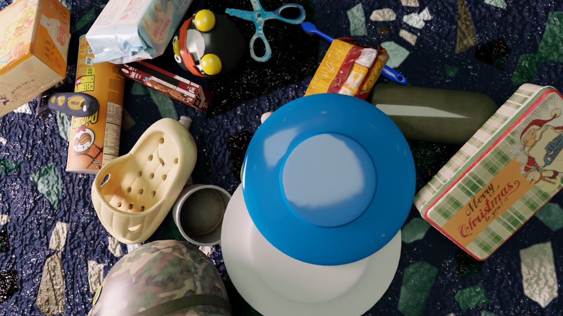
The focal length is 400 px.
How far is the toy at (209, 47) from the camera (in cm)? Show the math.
Edges: (179, 29), (240, 59)
Actual size across the view ≈ 10.3 cm
Size in pixels = sqrt((240 - 179)^2 + (59 - 29)^2) = 68 px
Distance = focal length * actual size / size in pixels = 400 * 10.3 / 68 = 60.6 cm
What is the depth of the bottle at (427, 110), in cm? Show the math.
Edges: (371, 100), (496, 111)
Actual size across the view ≈ 16.6 cm
Size in pixels = sqrt((496 - 371)^2 + (111 - 100)^2) = 125 px
Distance = focal length * actual size / size in pixels = 400 * 16.6 / 125 = 53.1 cm
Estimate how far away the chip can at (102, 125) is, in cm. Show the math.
Edges: (83, 35), (70, 171)
Actual size across the view ≈ 22.2 cm
Size in pixels = sqrt((83 - 70)^2 + (171 - 35)^2) = 137 px
Distance = focal length * actual size / size in pixels = 400 * 22.2 / 137 = 64.8 cm
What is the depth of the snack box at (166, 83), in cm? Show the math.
Edges: (122, 64), (210, 103)
Actual size across the view ≈ 15.2 cm
Size in pixels = sqrt((210 - 122)^2 + (103 - 64)^2) = 96 px
Distance = focal length * actual size / size in pixels = 400 * 15.2 / 96 = 63.3 cm
